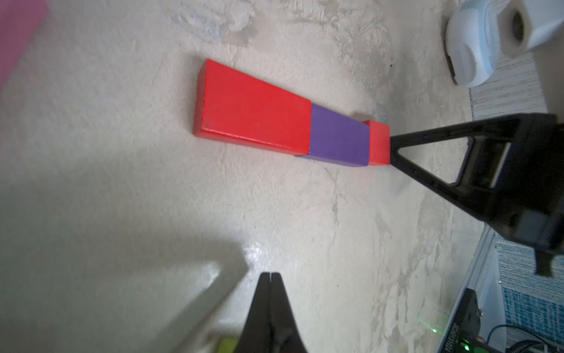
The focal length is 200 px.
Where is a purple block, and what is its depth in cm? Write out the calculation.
Position in the image: (339, 142)
Endpoints: (334, 163), (343, 115)
Size in pixels = sqrt((343 - 334)^2 + (163 - 115)^2) = 49 px
Real size ≈ 3.1 cm
Distance from the camera = focal length * real size / size in pixels = 200 * 3.1 / 49 = 12.7 cm
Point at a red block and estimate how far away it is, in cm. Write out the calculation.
Position in the image: (247, 113)
Endpoints: (247, 146), (259, 80)
Size in pixels = sqrt((259 - 247)^2 + (146 - 80)^2) = 67 px
Real size ≈ 3.1 cm
Distance from the camera = focal length * real size / size in pixels = 200 * 3.1 / 67 = 9.3 cm
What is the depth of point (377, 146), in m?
0.161
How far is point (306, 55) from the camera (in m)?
0.131
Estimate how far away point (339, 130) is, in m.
0.127
